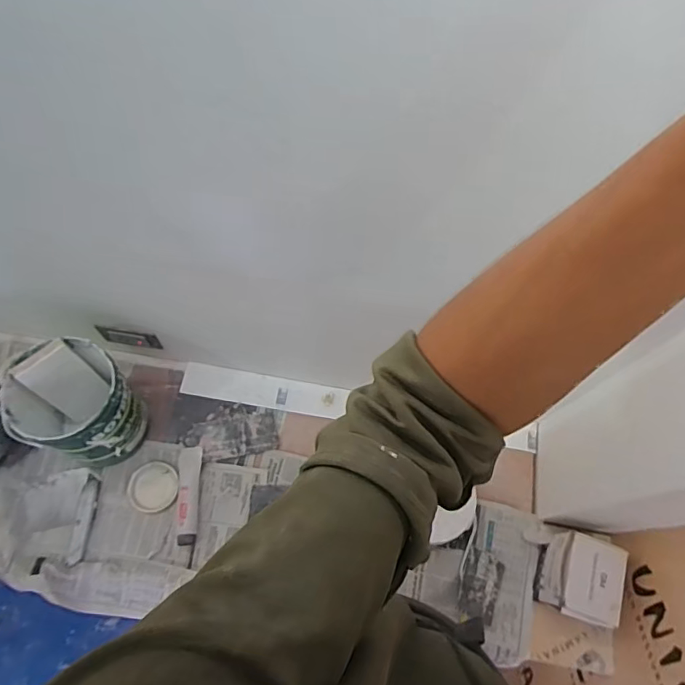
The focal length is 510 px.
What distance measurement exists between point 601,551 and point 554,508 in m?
0.110

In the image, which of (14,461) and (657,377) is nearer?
(657,377)

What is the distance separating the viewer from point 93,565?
846 millimetres

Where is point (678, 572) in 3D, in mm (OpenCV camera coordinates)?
(569, 391, 864)

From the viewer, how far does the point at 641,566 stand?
0.872 m

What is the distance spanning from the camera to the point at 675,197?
0.176 metres

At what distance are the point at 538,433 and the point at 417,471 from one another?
87.1 cm

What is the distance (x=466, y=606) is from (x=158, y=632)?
80.9 cm

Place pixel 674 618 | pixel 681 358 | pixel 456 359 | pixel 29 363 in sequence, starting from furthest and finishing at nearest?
pixel 674 618
pixel 29 363
pixel 681 358
pixel 456 359

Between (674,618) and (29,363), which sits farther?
(674,618)

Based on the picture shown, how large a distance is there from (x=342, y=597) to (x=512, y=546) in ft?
2.770

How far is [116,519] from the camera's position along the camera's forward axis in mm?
887

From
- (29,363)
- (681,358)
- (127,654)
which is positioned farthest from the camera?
(29,363)

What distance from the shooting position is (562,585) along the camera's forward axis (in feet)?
2.707

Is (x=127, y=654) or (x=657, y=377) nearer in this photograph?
(x=127, y=654)

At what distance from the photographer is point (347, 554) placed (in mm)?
219

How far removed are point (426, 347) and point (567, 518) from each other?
0.798 m

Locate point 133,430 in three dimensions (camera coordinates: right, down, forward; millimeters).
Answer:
(-369, 157, 896)

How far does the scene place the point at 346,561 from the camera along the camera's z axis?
217 millimetres

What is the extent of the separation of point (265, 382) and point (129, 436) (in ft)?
0.897

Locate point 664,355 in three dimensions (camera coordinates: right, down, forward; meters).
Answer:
(0.418, 0.018, 0.673)

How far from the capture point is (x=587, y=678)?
3.119ft

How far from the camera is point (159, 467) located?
936mm
